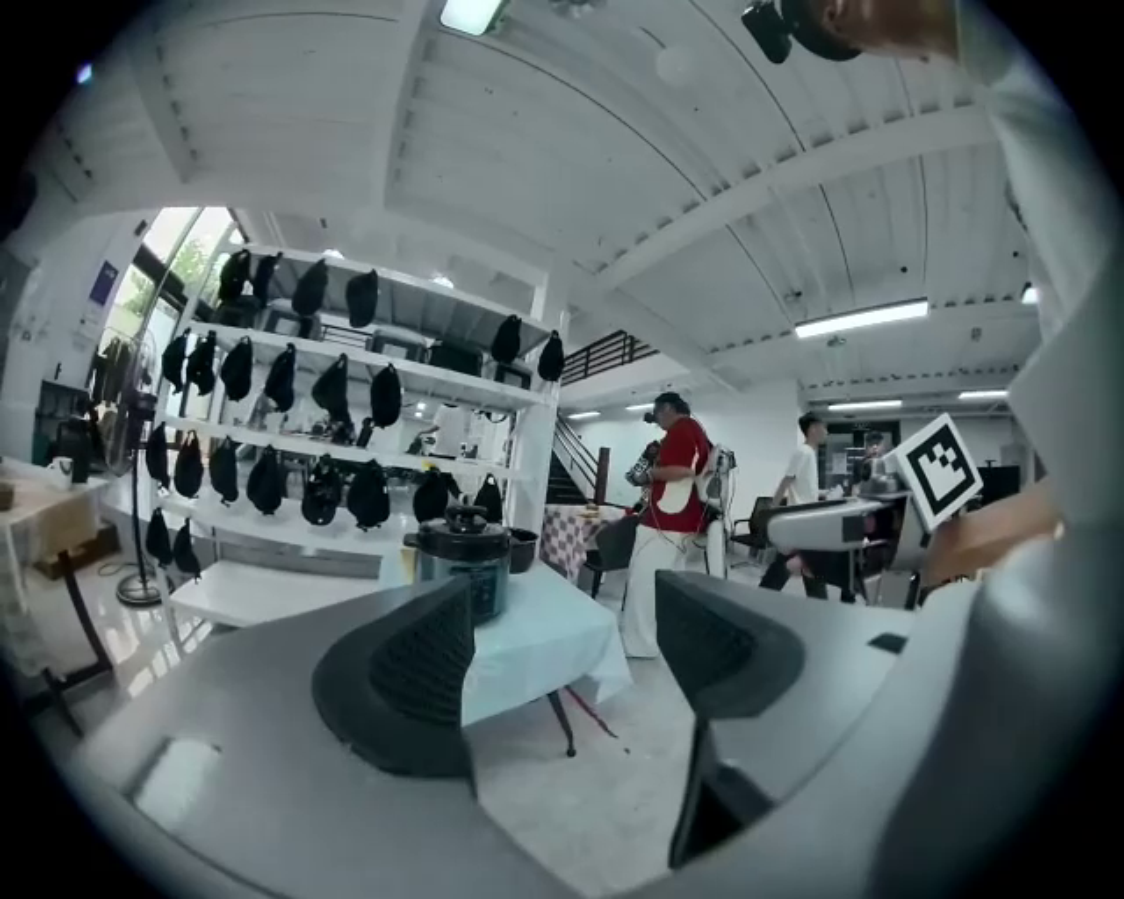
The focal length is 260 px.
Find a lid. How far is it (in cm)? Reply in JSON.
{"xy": [462, 538], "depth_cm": 57.5}
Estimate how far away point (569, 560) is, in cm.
165.3
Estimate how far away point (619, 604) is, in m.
2.005
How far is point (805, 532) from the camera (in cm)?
14.2
